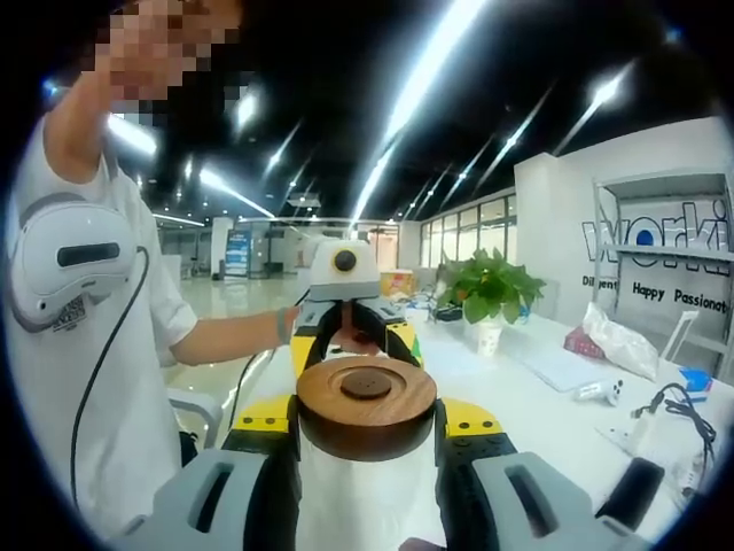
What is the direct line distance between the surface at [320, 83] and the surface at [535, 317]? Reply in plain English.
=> About 2.85 m, straight-line.
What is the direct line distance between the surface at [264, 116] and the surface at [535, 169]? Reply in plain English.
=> About 3.76 m, straight-line.
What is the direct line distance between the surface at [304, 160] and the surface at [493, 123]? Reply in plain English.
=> About 3.10 m, straight-line.
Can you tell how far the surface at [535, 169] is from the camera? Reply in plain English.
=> Roughly 2.65 m.
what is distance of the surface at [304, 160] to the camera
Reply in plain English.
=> Roughly 3.79 m.
